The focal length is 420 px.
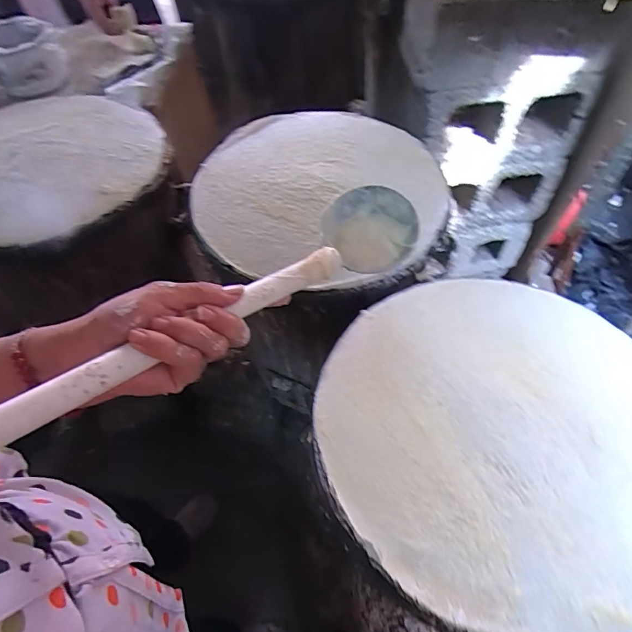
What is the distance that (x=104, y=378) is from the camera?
25.1 cm

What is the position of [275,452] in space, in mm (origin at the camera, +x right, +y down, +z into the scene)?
(-114, 388, 1144)

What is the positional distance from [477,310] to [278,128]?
475 millimetres

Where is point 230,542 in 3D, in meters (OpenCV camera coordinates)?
(-0.228, 0.607, 1.070)

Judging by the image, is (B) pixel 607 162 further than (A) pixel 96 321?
Yes

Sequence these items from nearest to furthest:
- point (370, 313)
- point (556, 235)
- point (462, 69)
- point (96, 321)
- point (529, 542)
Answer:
point (96, 321) → point (529, 542) → point (370, 313) → point (462, 69) → point (556, 235)

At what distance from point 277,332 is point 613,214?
5.729 ft

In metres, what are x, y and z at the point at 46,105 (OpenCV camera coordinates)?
(-0.483, -0.372, 0.793)

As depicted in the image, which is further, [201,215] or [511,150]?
[511,150]

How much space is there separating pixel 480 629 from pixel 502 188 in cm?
106.7

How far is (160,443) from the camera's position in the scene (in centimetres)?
111.2

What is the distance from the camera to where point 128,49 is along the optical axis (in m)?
1.229

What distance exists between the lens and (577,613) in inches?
12.54

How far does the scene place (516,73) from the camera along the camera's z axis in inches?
34.60

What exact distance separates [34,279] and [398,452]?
0.654 metres

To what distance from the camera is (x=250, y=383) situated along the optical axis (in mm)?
1056

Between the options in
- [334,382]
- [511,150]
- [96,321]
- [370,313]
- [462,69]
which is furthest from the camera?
[511,150]

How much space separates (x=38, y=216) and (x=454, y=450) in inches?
25.04

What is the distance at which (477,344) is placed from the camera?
466mm

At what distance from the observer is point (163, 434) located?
111.3 centimetres

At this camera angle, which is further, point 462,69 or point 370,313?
point 462,69

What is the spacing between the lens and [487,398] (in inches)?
16.54

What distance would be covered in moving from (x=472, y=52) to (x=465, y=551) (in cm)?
87.8
